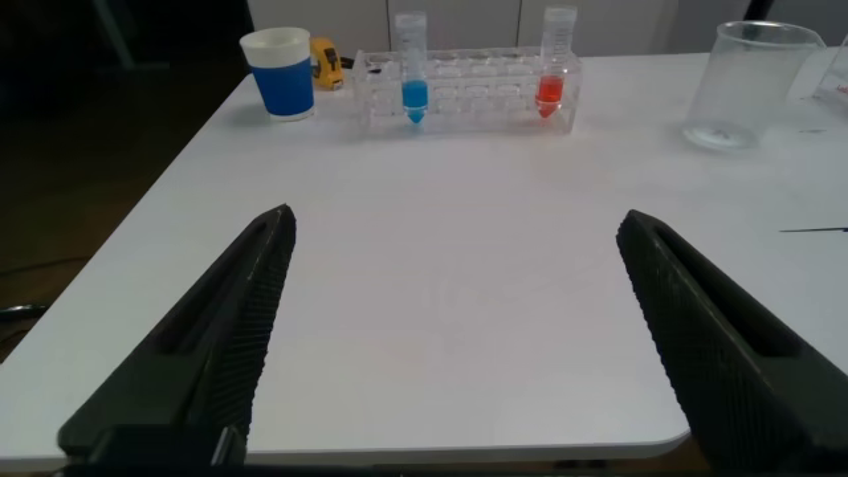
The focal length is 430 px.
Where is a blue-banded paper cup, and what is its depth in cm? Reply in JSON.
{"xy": [274, 47], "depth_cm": 45.9}
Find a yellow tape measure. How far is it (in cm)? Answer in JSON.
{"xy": [327, 77], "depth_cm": 58.6}
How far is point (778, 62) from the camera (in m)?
0.371
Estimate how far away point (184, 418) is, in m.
0.061
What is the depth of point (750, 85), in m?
0.388
